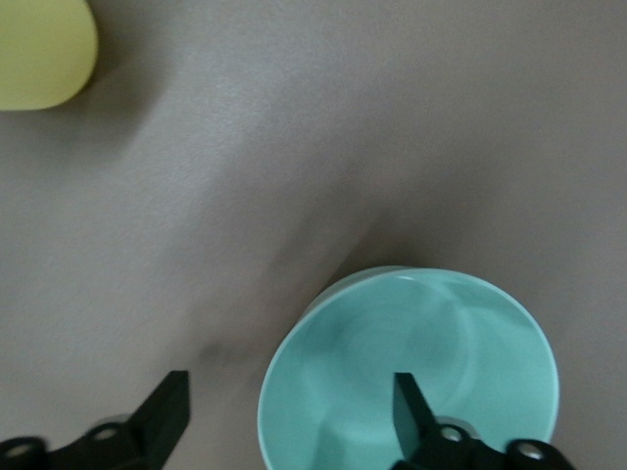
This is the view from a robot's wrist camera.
How far are the point at [569, 275] and the point at [416, 204] from each other in centimetres? No need to be exact. Write numbers in words.
Nine centimetres
Estimate how far from the lens the point at [382, 220] is. Use centimetres. No need to be exact. Write numbers in words.
Eighteen centimetres
At what distance from the camera does the point at [370, 266] appear in centimetres? No need to be exact. Write numbers in words.
Eighteen centimetres
What's the camera's distance to the point at [223, 69] in centimetres? No need to be exact. Write numbers in words.
Sixteen centimetres
At what distance from the camera does the point at [78, 232] appear in centimetres? No need to be exact. Write numbers in words.
Seventeen centimetres
I need to know if the point at [578, 19] is closer than 40 centimetres to the camera. Yes or no?
Yes
More than 9.9 centimetres between the camera and the point at [569, 275]? Yes or no?
Yes
Camera distance of the point at [416, 204] in centimetres? No need to be exact. Write numbers in words.
Eighteen centimetres
